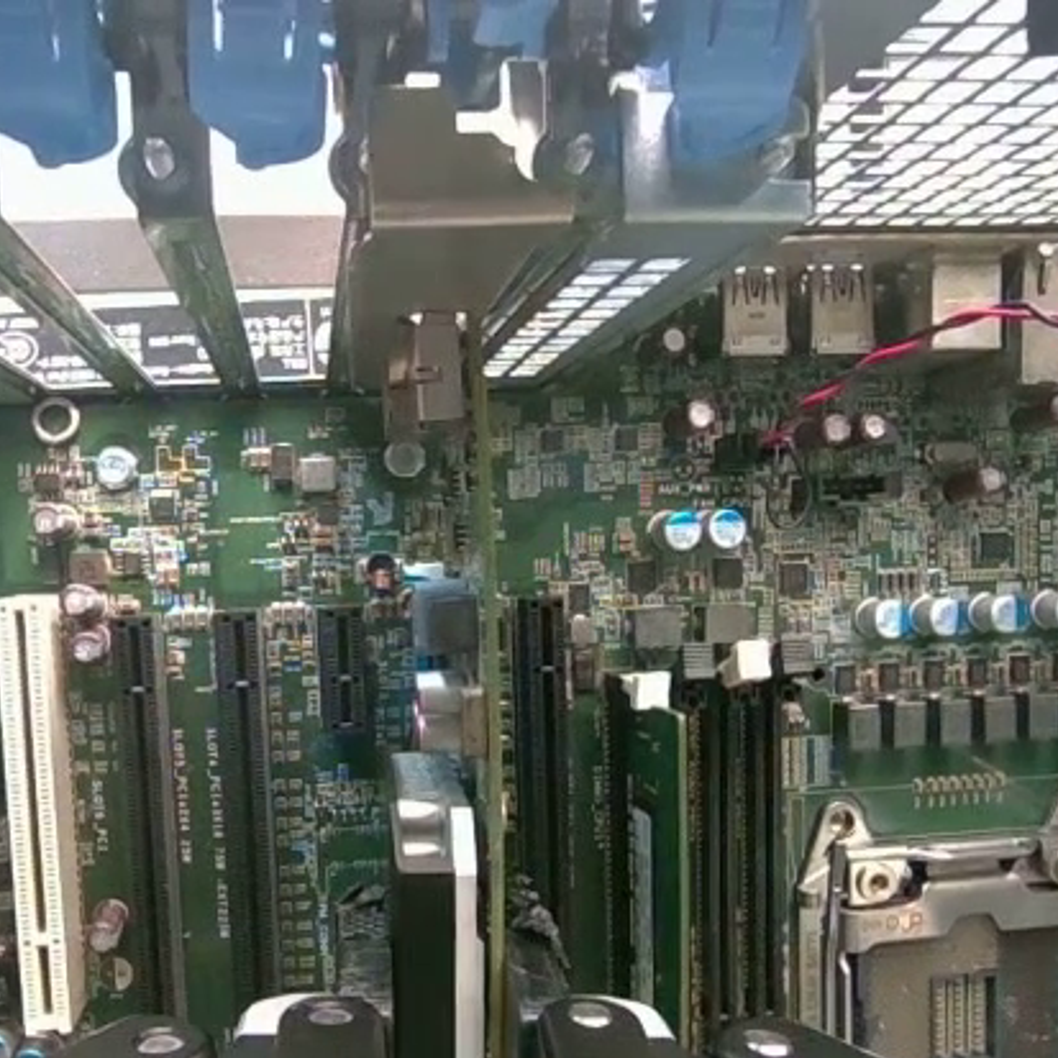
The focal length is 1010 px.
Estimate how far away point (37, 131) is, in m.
0.09
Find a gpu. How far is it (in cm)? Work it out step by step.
Location: (434, 974)
Opposite edges: (394, 982), (483, 979)
Apparent span = sqrt((483 - 394)^2 + (982 - 979)^2) = 89 px
Real span: about 1.2 cm
Depth = focal length * real span / apparent span = 1010 * 1.2 / 89 = 13.6 cm
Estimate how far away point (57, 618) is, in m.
0.20
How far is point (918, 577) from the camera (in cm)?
21.9
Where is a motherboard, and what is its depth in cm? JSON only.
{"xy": [216, 669], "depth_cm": 20.7}
